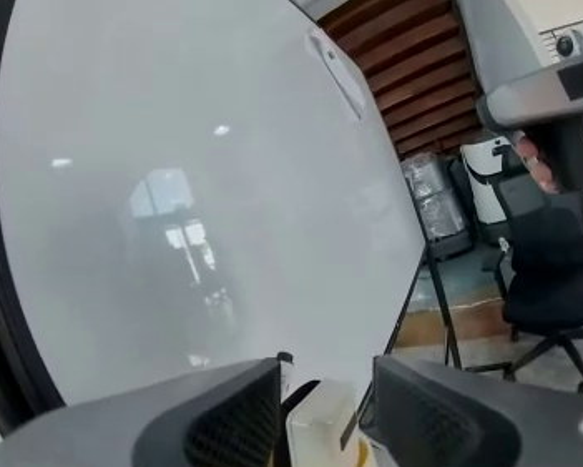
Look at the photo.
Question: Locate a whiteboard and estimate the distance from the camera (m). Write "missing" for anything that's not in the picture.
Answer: <198, 133>, 0.23 m

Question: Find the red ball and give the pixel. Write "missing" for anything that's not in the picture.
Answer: missing

